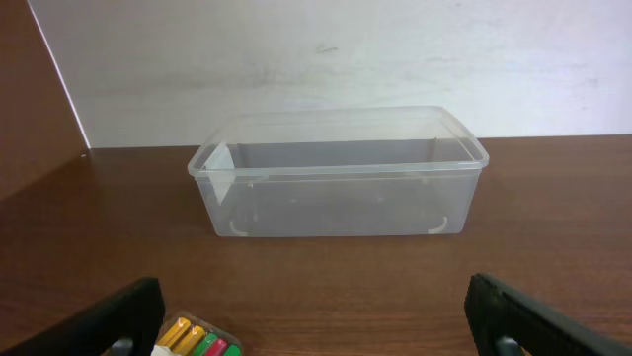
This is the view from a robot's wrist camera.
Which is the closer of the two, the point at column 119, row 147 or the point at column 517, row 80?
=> The point at column 517, row 80
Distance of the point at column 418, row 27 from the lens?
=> Approx. 52.6 cm
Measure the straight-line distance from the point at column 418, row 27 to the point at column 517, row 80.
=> Approx. 19.9 cm
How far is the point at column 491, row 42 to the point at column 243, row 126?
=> Approx. 42.8 cm
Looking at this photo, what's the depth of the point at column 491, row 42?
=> Approx. 52.6 cm
